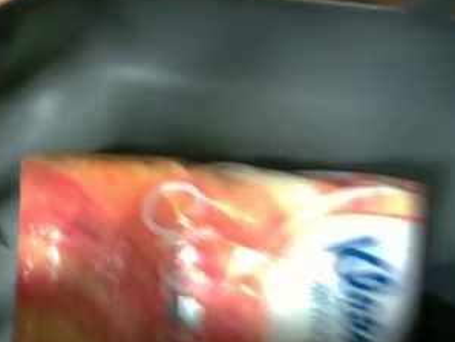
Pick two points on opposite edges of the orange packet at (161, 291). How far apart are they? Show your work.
Real size ≈ 7.2 cm
Edge pixels: (16, 284), (414, 305)
Size in pixels = √((414 − 16)² + (305 − 284)²) = 399 px
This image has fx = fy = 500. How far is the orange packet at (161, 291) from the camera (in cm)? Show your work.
Distance = focal length × real size / size in pixels = 500 × 7.2 / 399 = 9.0 cm
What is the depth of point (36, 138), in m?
0.126
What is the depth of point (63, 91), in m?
0.124
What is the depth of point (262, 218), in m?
0.089
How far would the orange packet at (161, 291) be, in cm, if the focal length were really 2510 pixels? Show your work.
Distance = focal length × real size / size in pixels = 2510 × 7.2 / 399 = 45.3 cm
